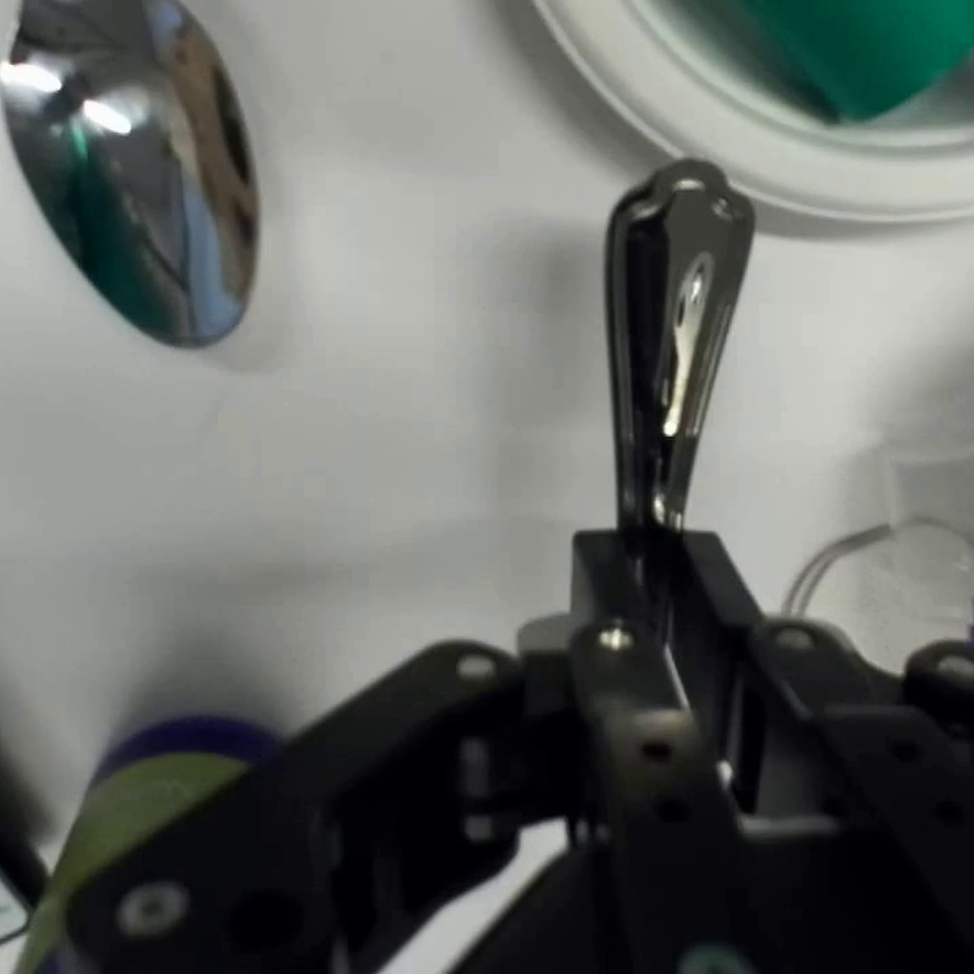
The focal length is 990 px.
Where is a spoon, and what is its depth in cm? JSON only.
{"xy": [140, 171], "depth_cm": 15.2}
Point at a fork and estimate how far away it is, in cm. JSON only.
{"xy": [685, 325], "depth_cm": 15.2}
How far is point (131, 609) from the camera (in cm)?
21.2
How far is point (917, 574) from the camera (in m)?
0.224
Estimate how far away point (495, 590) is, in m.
0.218
